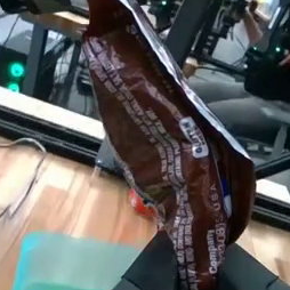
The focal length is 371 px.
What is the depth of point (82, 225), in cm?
51.5
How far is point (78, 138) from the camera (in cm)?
67.6
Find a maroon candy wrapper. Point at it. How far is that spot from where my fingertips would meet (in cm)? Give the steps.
Where the fingertips would meet: at (189, 251), depth ≈ 11.0 cm
Maroon candy wrapper: at (170, 166), depth ≈ 8.6 cm
Forward = object depth − fingertip depth = 8.6 − 11.0 = -2.4 cm
Right of the fingertips ≈ -0.7 cm
Down from the fingertips ≈ -2.4 cm
Total distance = √(forward² + right² + down²) = √((-2.4)² + (-0.7)² + (-2.4)²) = 3.5 cm
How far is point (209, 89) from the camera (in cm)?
200.0
